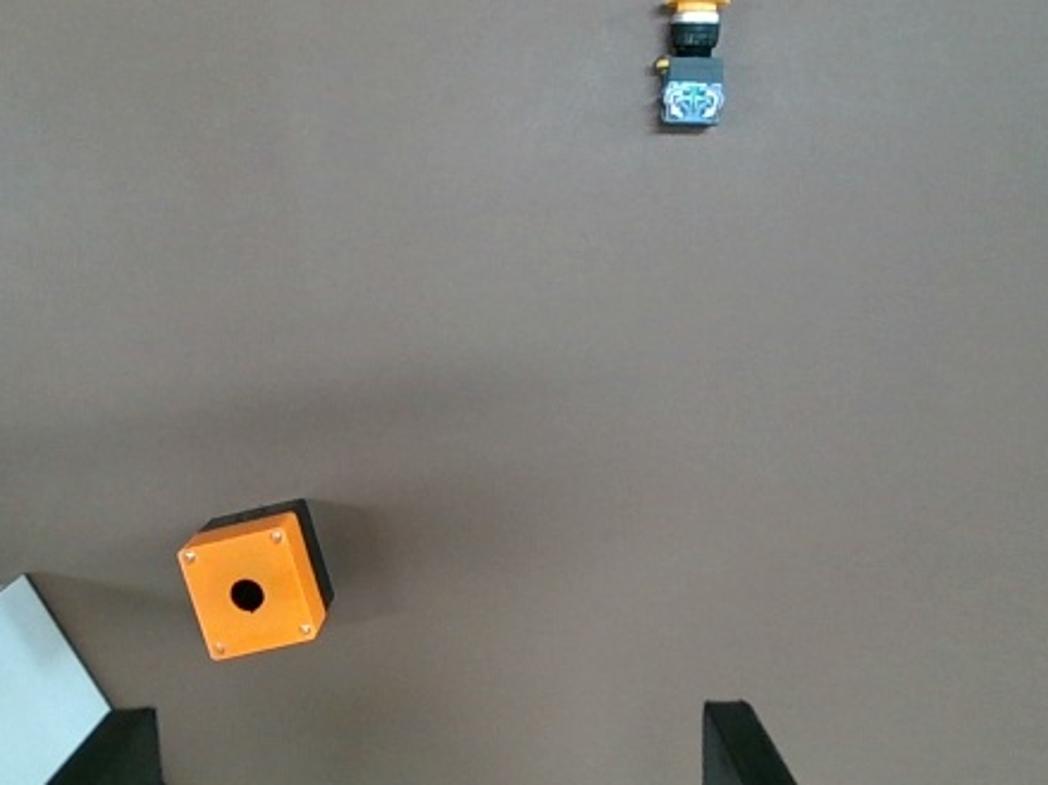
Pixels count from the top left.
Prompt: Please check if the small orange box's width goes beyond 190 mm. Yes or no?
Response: no

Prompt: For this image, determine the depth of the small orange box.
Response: 579 mm

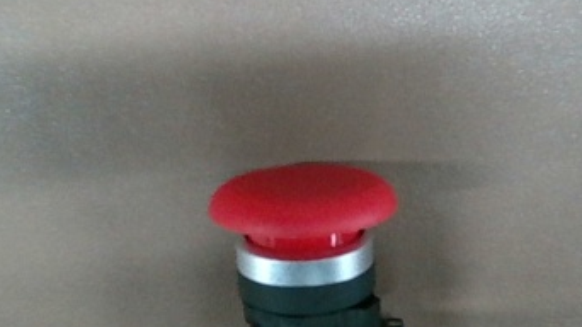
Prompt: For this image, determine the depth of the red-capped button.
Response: 128 mm

